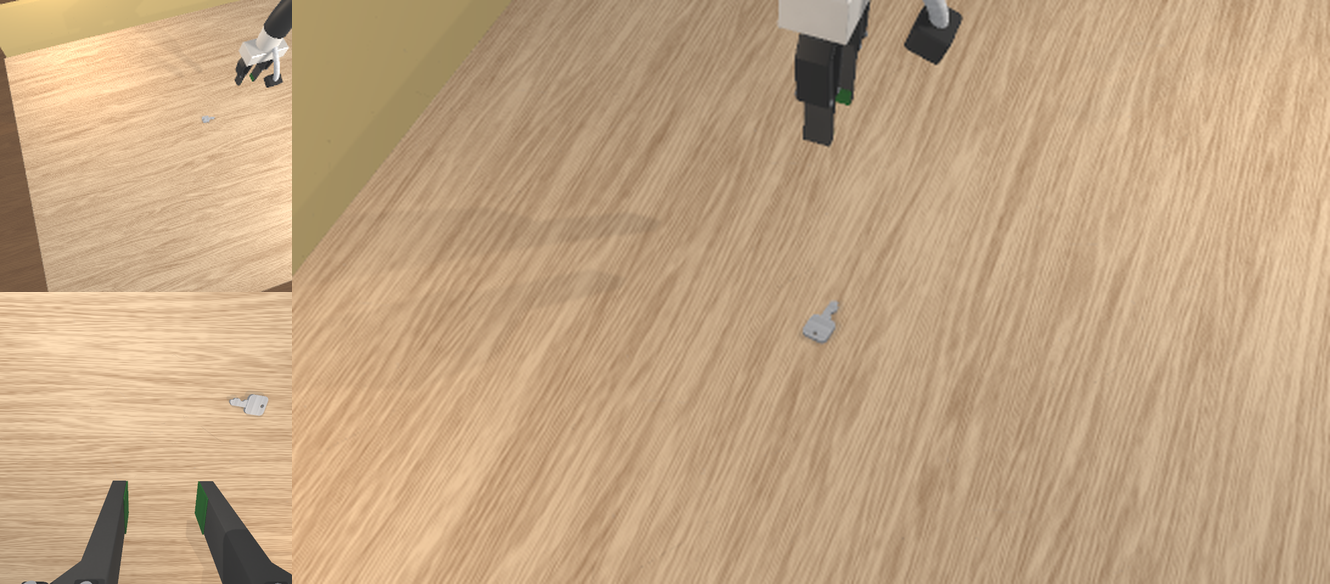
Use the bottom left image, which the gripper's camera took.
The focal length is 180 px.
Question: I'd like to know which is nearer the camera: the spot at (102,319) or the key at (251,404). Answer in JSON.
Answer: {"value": "spot at (102,319)"}

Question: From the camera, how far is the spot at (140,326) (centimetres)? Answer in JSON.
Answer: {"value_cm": 18.1}

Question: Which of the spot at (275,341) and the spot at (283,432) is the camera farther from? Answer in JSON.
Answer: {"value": "spot at (283,432)"}

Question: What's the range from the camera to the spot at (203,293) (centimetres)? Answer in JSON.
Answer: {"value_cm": 17.3}

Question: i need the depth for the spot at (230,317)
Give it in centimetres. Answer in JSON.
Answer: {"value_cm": 18.0}

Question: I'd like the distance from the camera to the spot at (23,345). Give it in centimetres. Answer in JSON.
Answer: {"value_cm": 18.4}

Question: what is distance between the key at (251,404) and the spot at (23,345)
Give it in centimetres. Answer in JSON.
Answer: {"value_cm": 25.1}

